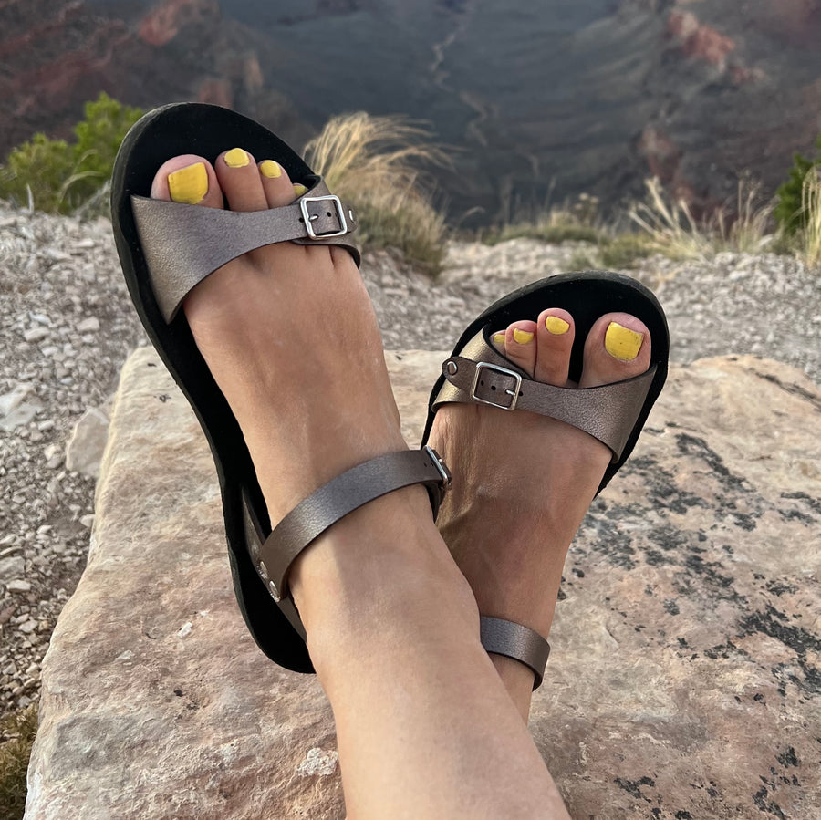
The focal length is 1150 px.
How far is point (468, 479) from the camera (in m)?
0.505
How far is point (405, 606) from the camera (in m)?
0.394
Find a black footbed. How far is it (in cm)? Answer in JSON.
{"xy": [180, 340], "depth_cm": 47.9}
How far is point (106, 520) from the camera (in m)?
0.543
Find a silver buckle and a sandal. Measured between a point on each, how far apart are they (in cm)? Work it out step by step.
Silver buckle: pixel (507, 392), depth ~ 50.6 cm
Sandal: pixel (189, 368), depth ~ 48.0 cm
Gap in the image plane ~ 13.5 cm
Depth gap = 50.6 - 48.0 = 2.6 cm
Straight-line distance = sqrt(gap in the image plane**2 + depth gap**2) = sqrt(13.5**2 + 2.6**2) = 13.7 cm
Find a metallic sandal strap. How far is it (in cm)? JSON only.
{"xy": [228, 236], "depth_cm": 46.4}
